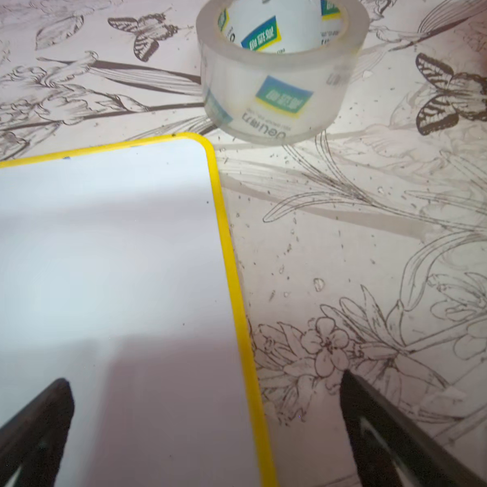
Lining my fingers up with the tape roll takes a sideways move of 3.0 cm to the right.
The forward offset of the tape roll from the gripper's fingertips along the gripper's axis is 11.1 cm.
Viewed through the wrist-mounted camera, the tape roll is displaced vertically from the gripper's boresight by 9.8 cm up.
